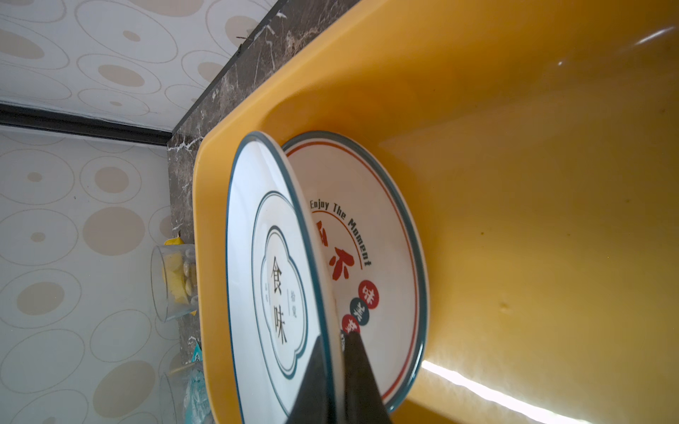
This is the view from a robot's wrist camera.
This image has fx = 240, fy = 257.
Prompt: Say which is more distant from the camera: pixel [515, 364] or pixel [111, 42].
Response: Pixel [111, 42].

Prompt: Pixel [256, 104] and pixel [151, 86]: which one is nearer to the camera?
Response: Pixel [256, 104].

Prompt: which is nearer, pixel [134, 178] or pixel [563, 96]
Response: Pixel [563, 96] is closer.

